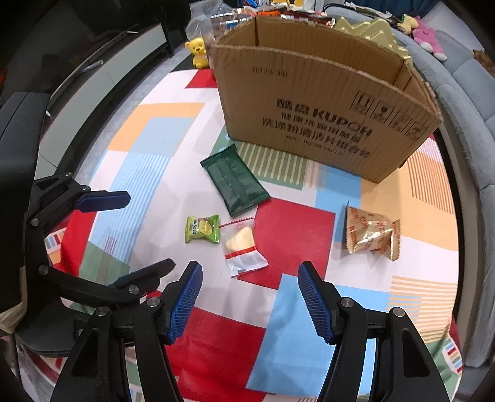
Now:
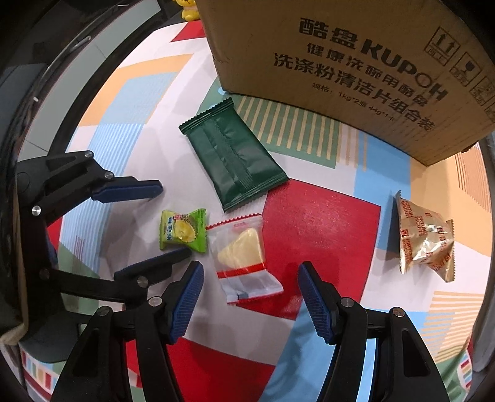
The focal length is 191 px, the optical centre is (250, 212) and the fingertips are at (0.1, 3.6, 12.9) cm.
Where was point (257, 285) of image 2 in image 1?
[251, 262]
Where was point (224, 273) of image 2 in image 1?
[230, 255]
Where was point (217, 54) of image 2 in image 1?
[226, 114]
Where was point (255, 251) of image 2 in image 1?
[250, 241]
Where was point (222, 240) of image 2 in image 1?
[229, 234]
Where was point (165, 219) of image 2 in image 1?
[191, 221]
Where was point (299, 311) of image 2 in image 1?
[280, 282]
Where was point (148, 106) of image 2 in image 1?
[173, 143]
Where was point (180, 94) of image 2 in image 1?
[198, 137]
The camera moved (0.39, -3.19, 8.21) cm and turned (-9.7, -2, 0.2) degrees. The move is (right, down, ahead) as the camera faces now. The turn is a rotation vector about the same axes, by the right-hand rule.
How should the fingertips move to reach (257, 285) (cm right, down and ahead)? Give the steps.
In image 1: (251, 262)
Lens distortion: small
Without the rotation = (251, 262) rotated by (9.7, 2, -0.2) degrees = (258, 229)
Parallax in y = 229 - 285 = -56 px
Pixels from centre = 229 - 212 = 17 px
Depth = (focal length · move down - pixels from centre · move ahead) / parallax = (191 · (-3.19) - 17 · 8.21) / (-56) = (-609.29 - 139.57) / (-56) = -748.86 / (-56) = 13.4 cm
Right of the camera ≈ 0.6 cm
Down from the camera ≈ 5.4 cm
Offset = (right, down, depth) - fingertips = (0.6, 5.4, 13.4) - (0.1, 3.6, 12.9) = (0.5, 1.8, 0.5) cm
If I closed now, would that point be between the fingertips? no
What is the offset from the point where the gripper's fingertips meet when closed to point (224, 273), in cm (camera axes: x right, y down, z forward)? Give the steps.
In image 1: (230, 255)
Lens distortion: small
Without the rotation = (230, 255) rotated by (9.7, 2, -0.2) degrees = (237, 222)
Parallax in y = 222 - 273 = -51 px
Pixels from centre = 222 - 212 = 10 px
Depth = (focal length · move down - pixels from centre · move ahead) / parallax = (191 · (-3.19) - 10 · 8.21) / (-51) = (-609.29 - 82.1) / (-51) = -691.39 / (-51) = 13.6 cm
Right of the camera ≈ -1.9 cm
Down from the camera ≈ 4.5 cm
Offset = (right, down, depth) - fingertips = (-1.9, 4.5, 13.6) - (0.1, 3.6, 12.9) = (-2.0, 0.9, 0.7) cm
If I closed now, would that point be between the fingertips? maybe
